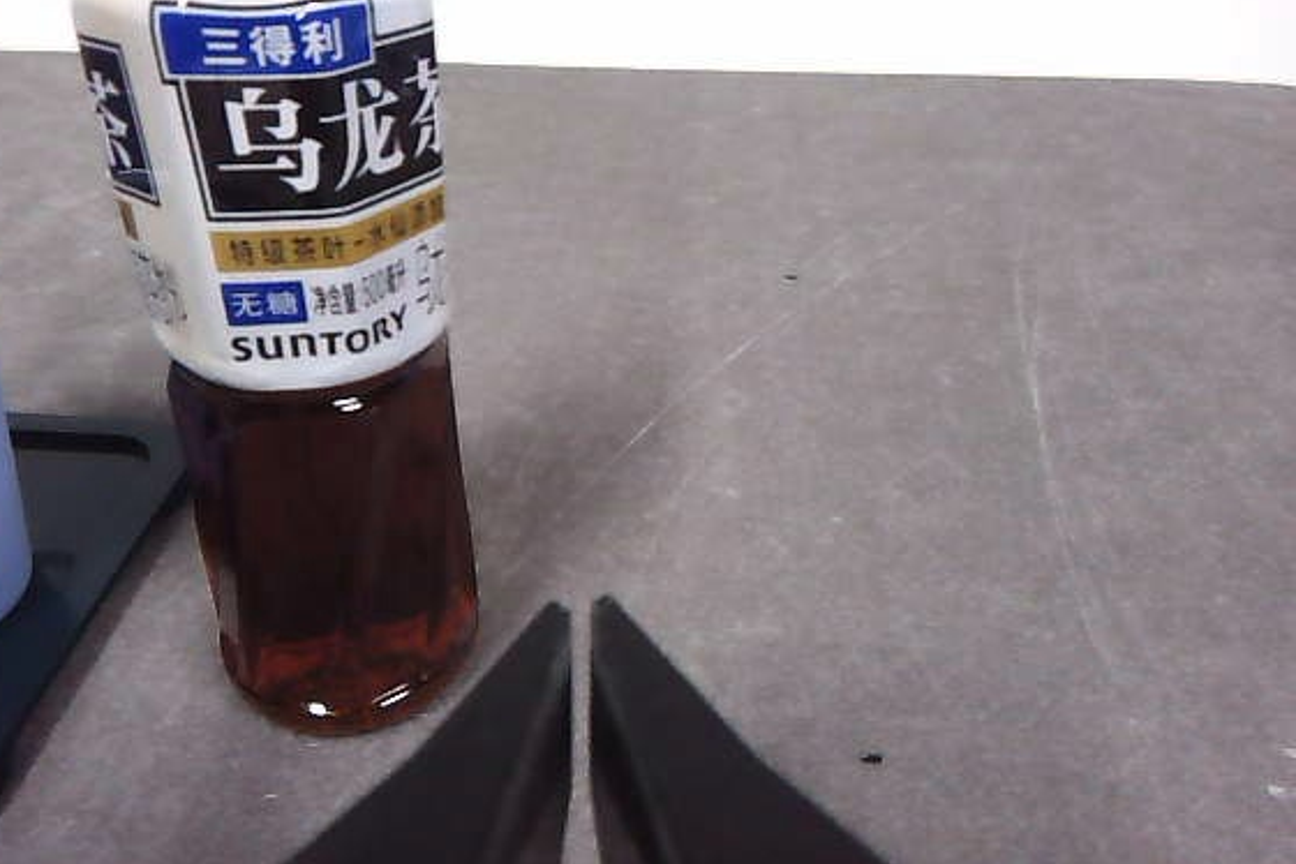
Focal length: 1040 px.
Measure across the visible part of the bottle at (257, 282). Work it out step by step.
Actual size ~ 5.5 cm
Edge pixels: (147, 295), (445, 260)
Size in the image = sqrt((445 - 147)**2 + (295 - 260)**2) = 300 px
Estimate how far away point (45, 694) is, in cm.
25.4
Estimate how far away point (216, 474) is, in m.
0.208
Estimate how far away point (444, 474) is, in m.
0.225
